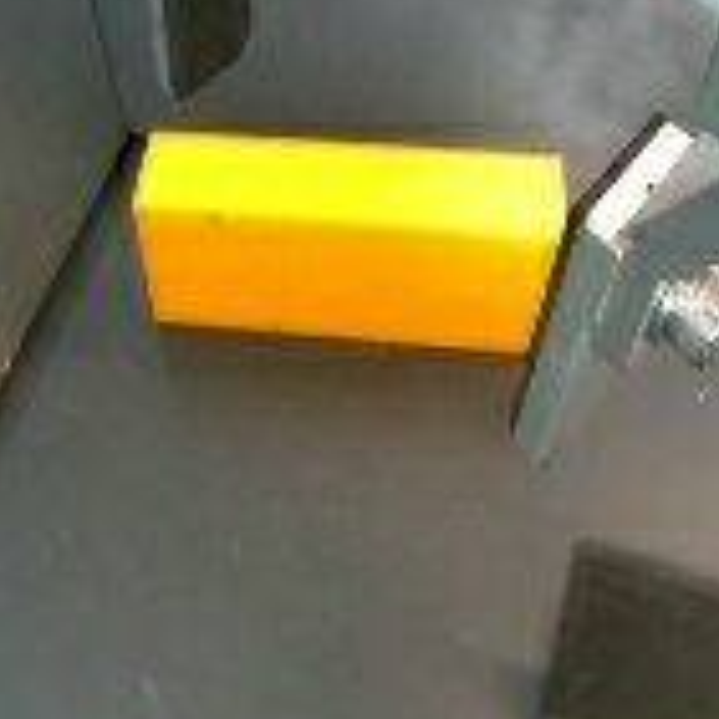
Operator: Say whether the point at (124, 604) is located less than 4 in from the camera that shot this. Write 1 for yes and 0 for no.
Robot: 0
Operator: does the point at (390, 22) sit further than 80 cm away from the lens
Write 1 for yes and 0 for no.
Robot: 0
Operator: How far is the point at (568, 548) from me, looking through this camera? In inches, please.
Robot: Somewhere near 10.7 in.
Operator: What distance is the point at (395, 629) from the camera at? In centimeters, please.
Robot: It's 25.5 cm away.
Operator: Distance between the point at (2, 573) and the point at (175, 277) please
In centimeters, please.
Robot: Estimated: 9.9 cm.
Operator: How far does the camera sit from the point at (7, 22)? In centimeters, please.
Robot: Approximately 31.4 cm.
